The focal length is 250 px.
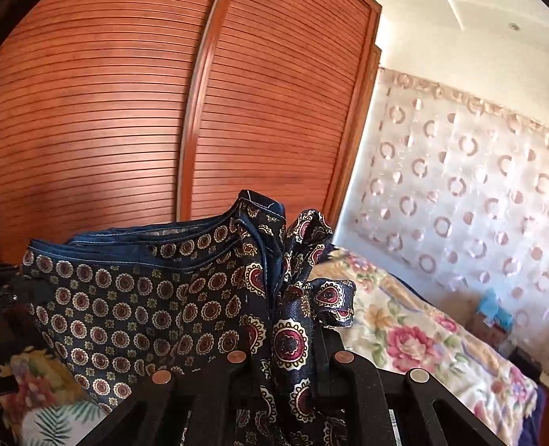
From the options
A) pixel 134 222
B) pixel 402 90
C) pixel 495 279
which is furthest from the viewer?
pixel 402 90

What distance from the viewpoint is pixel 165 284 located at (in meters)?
0.174

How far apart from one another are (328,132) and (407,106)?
1008 mm

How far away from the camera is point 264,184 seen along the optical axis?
1.094m

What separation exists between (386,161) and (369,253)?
802 mm

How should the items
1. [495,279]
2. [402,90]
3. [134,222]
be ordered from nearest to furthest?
1. [134,222]
2. [495,279]
3. [402,90]

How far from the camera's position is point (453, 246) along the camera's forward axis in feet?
4.908

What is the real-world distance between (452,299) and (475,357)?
2.622ft

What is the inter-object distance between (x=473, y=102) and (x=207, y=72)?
179.3cm

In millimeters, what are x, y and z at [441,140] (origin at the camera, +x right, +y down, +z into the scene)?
(1227, -657, 1494)

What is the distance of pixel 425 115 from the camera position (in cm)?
156.3

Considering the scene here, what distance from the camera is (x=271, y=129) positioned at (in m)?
0.980

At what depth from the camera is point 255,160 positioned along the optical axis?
1.000 m

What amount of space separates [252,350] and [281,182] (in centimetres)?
110.4

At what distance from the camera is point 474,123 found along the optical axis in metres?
1.272

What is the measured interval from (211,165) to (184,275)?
2.482 ft

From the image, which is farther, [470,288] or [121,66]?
[470,288]

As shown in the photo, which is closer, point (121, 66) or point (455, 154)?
point (121, 66)

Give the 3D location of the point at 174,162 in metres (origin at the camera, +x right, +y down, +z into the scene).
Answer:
(-0.349, -0.218, 0.811)

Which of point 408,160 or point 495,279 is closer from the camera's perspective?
point 495,279

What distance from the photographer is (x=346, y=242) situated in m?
2.235

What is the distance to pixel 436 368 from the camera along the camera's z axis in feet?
2.453

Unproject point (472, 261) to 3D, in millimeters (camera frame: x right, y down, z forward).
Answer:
(1430, 243, 1376)
